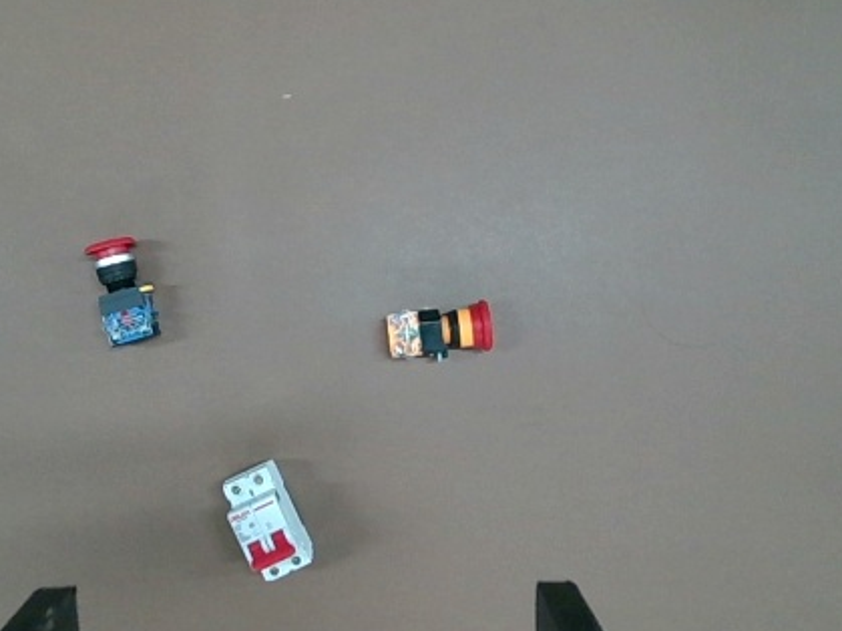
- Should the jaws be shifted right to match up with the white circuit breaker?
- no
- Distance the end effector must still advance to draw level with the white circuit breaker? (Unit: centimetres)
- 36.0cm
